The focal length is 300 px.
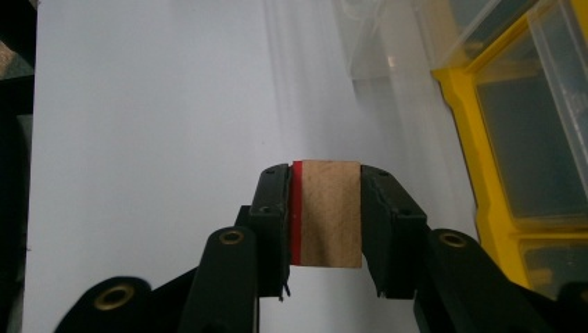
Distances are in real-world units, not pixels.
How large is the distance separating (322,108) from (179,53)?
0.416 feet

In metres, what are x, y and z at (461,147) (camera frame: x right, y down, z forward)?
(0.133, -0.015, 0.238)

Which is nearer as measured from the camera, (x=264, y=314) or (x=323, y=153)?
(x=264, y=314)

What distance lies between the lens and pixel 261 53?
0.25m

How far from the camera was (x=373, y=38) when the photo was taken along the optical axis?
0.574ft

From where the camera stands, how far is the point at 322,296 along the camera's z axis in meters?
0.21

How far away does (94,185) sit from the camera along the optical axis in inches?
8.74

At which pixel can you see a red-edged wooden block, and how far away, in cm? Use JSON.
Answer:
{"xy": [330, 211], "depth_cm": 8.1}

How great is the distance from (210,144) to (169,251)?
0.08 m

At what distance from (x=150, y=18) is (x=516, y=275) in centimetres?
33.7

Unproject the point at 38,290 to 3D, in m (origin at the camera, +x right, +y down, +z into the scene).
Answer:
(-0.175, 0.085, 0.205)

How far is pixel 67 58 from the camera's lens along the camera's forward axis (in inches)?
9.59

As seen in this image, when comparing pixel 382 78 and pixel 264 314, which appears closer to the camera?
pixel 264 314

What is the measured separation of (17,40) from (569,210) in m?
0.62

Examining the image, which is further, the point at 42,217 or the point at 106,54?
the point at 106,54

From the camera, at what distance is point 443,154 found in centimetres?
23.6

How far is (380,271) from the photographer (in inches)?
2.82

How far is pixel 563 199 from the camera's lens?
0.16 metres
